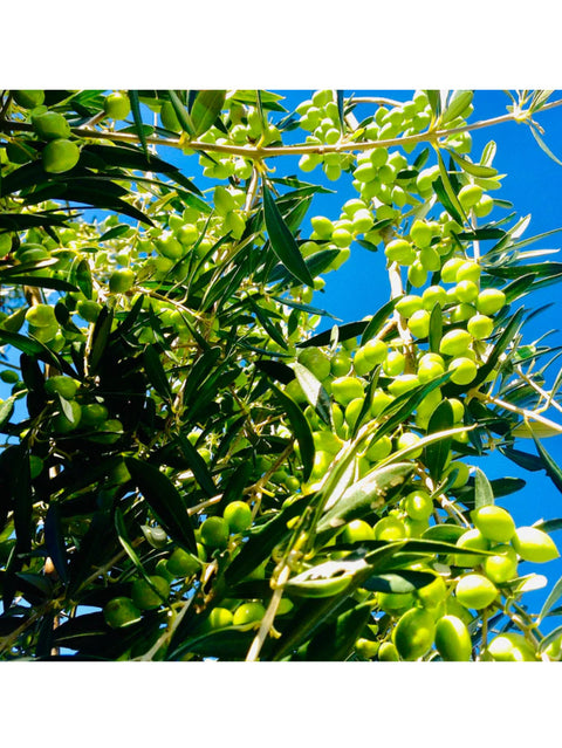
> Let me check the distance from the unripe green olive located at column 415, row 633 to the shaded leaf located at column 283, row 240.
Just about 20.8cm.
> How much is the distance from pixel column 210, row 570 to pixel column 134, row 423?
It comes to 16.4cm.
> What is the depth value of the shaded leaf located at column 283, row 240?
Looks like 37.0cm.
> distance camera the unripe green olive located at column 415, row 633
Maybe 25.9cm.
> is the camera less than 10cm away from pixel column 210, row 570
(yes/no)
No.
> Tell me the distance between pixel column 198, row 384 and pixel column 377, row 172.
~21.9cm
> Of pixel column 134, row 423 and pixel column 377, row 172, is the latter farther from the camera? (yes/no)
Yes.
